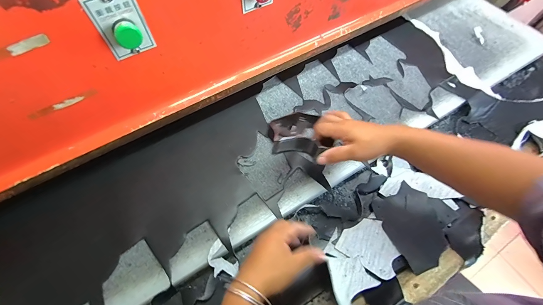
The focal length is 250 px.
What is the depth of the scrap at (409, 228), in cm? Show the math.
Edge pixels: (378, 195), (431, 268)
True size ≈ 16.8 cm
Apparent size = √((431 − 378)² + (268 − 195)²) = 90 px
Depth = focal length × true size / apparent size = 250 × 16.8 / 90 = 46.7 cm
